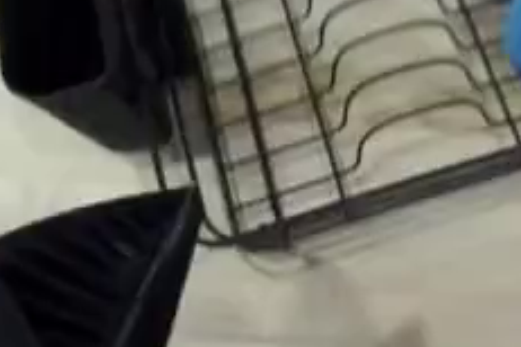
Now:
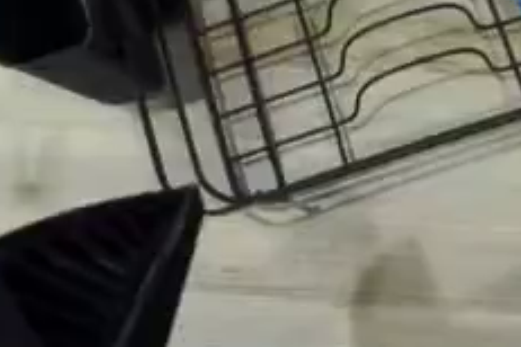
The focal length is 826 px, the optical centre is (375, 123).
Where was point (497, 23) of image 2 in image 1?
[492, 82]
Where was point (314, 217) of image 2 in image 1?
[314, 269]
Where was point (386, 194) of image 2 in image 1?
[385, 247]
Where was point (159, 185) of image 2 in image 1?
hidden
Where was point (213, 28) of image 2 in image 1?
[221, 86]
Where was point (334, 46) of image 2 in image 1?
[337, 102]
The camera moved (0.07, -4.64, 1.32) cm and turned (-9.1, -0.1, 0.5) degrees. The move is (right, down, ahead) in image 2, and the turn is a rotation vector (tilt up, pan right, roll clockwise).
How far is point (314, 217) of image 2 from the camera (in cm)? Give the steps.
In image 1: (314, 269)
Lens distortion: small
Corrected for the turn = (314, 269) rotated by (9.1, 0.1, -0.5) degrees = (317, 137)
Parallax in y = 137 - 217 = -80 px
Pixels from centre = 137 - 123 = 14 px
Depth = (focal length * move down - pixels from centre * move ahead) / parallax = (826 * (-4.64) - 14 * 1.32) / (-80) = (-3832.64 - 18.48) / (-80) = -3851.12 / (-80) = 48.1 cm
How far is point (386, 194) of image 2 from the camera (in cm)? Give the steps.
In image 1: (385, 247)
Lens distortion: small
Corrected for the turn = (385, 247) rotated by (9.1, 0.1, -0.5) degrees = (387, 115)
Parallax in y = 115 - 194 = -79 px
Pixels from centre = 115 - 123 = -8 px
Depth = (focal length * move down - pixels from centre * move ahead) / parallax = (826 * (-4.64) - (-8) * 1.32) / (-79) = (-3832.64 - (-10.56)) / (-79) = -3822.08 / (-79) = 48.4 cm
